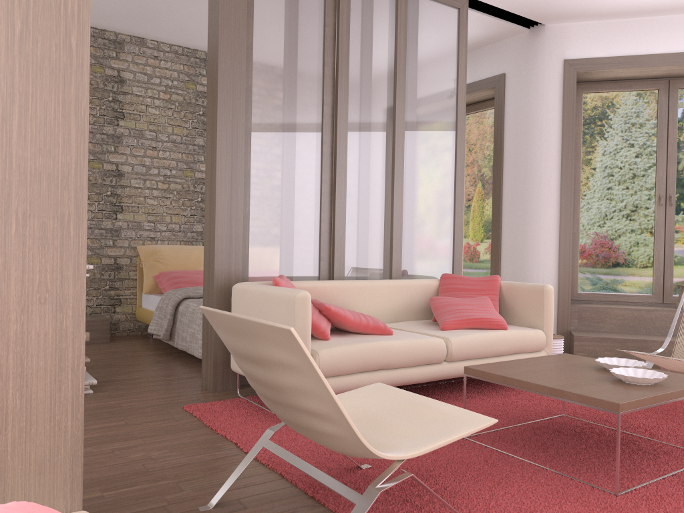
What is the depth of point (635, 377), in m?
2.76
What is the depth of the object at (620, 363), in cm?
305.5
